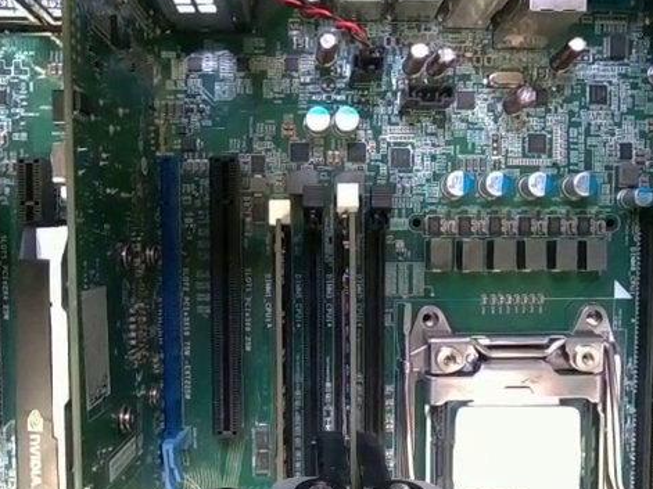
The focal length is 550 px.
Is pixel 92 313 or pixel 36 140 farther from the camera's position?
pixel 36 140

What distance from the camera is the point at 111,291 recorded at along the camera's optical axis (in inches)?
5.02

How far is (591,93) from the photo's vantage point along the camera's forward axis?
7.41 inches

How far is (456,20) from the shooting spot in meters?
0.18

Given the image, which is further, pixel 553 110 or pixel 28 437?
pixel 553 110

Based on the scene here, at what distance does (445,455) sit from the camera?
0.580 ft

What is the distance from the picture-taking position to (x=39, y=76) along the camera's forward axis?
17.9 centimetres

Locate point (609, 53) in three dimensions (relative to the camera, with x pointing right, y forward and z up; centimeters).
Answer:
(9.4, 18.9, 6.4)

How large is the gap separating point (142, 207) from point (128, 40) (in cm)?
4.3

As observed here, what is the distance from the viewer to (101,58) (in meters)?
0.12

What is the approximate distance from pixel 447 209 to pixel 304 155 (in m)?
0.05

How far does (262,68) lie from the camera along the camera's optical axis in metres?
0.18

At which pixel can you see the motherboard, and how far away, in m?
[126, 123], 0.140 m

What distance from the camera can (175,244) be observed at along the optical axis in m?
0.18

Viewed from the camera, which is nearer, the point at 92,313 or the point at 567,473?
the point at 92,313

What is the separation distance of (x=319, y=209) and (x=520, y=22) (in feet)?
0.27

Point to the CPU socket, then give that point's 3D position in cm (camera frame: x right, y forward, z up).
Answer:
(517, 416), at (6.3, 17.8, -5.7)

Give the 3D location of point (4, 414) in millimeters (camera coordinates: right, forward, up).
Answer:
(-108, 175, -57)

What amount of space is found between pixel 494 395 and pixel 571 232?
6.1 centimetres
